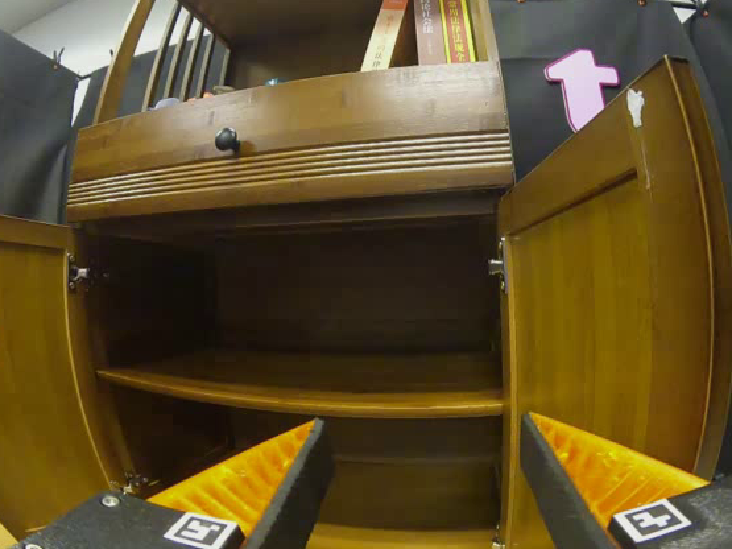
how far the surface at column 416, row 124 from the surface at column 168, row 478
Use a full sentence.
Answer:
In the real scene, the surface at column 416, row 124 and the surface at column 168, row 478 are separated by 76.4 centimeters, point to point.
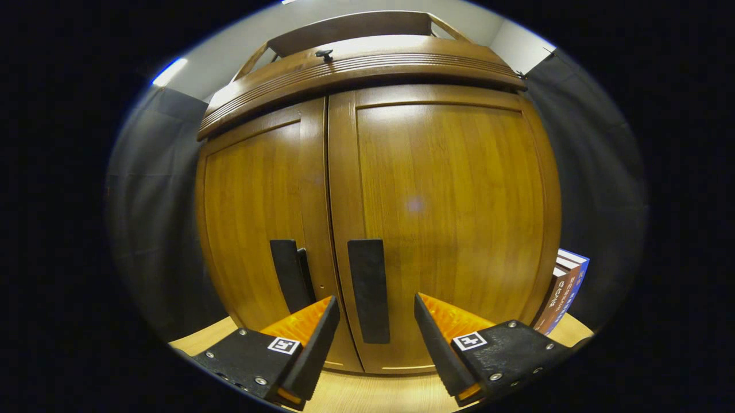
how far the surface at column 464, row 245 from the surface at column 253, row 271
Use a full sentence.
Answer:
In the real scene, the surface at column 464, row 245 and the surface at column 253, row 271 are separated by 28.4 centimeters, point to point.
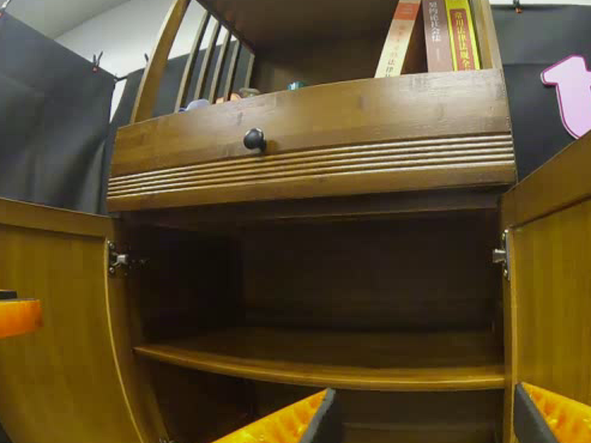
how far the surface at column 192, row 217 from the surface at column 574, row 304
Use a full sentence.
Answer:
In the real scene, the surface at column 192, row 217 and the surface at column 574, row 304 are separated by 46.0 centimeters, point to point.
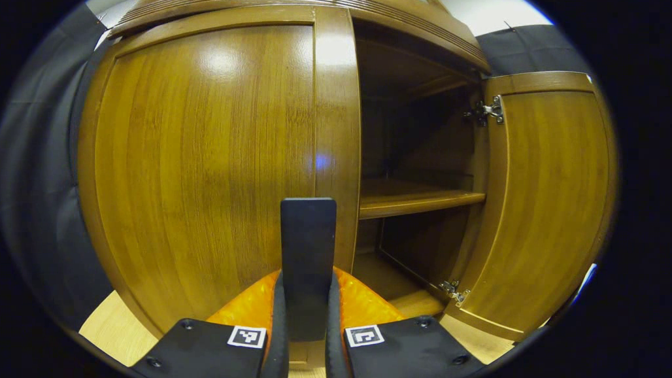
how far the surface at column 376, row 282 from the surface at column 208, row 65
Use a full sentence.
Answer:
In the real scene, the surface at column 376, row 282 and the surface at column 208, row 65 are separated by 56.6 centimeters, point to point.
